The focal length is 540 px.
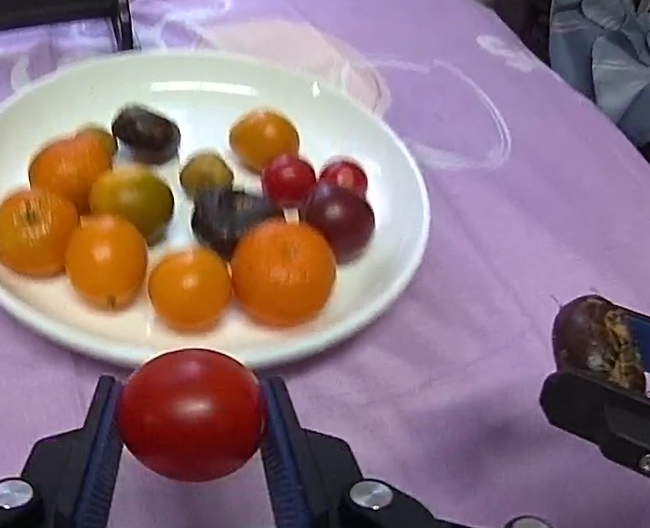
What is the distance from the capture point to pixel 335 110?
1.149ft

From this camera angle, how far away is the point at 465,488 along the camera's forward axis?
22.1 cm

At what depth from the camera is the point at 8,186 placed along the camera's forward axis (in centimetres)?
25.7

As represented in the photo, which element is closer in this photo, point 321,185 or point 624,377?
point 624,377

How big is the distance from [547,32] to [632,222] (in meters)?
0.88

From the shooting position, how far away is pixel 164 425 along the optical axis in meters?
0.10

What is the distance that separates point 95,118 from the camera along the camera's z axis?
31.9cm

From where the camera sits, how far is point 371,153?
0.33 m

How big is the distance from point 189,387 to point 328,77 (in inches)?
13.75

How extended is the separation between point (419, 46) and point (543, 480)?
0.39m

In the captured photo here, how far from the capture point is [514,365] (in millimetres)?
273

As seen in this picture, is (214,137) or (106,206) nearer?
(106,206)

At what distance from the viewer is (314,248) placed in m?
0.23

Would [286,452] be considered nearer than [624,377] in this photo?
Yes

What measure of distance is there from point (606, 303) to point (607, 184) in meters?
0.30

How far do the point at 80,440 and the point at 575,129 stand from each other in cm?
48.5

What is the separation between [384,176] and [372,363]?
0.12 metres

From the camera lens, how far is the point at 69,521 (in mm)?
67

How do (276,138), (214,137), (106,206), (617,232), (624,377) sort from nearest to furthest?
1. (624,377)
2. (106,206)
3. (276,138)
4. (214,137)
5. (617,232)

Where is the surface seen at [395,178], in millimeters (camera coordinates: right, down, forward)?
(42, -49, 312)

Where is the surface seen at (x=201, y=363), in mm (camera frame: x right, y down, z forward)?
(-24, 20, 104)

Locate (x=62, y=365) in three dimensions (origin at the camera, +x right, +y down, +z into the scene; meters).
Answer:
(-0.111, 0.045, 0.210)

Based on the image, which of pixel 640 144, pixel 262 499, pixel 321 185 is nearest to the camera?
pixel 262 499
